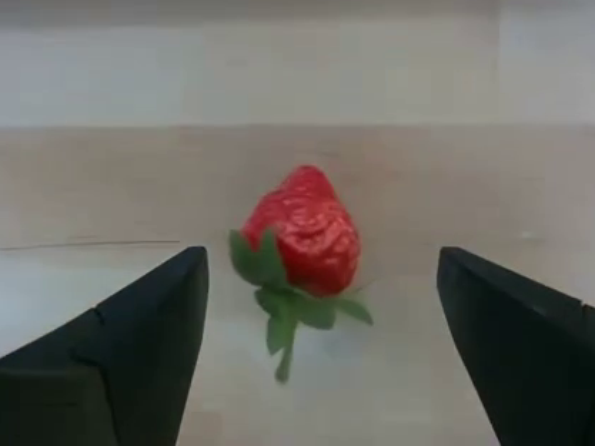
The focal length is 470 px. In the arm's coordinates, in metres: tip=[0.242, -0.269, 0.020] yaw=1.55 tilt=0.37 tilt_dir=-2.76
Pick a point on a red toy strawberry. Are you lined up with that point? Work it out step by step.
Red toy strawberry: at (296, 245)
Spot straight below the gripper: (339, 264)
Error right in the image: about -0.010 m
Error up in the image: about 0.005 m
Image right, in the arm's axes = (cos(yaw), sin(yaw)) = (cos(1.55), sin(1.55)) = (0.021, 1.000)
Image up, in the arm's axes = (-sin(yaw), cos(yaw)) = (-1.000, 0.021)
Move = error right * image right + error up * image up = -0.010 * (0.021, 1.000) + 0.005 * (-1.000, 0.021) = (-0.005, -0.010) m
New position = tip + move = (0.242, -0.269) + (-0.005, -0.010) = (0.237, -0.279) m
Length of the move = sqrt((-0.005)^2 + (-0.010)^2) = 0.011 m
Lined up (within 0.02 m)? 0.011 < 0.02, so yes
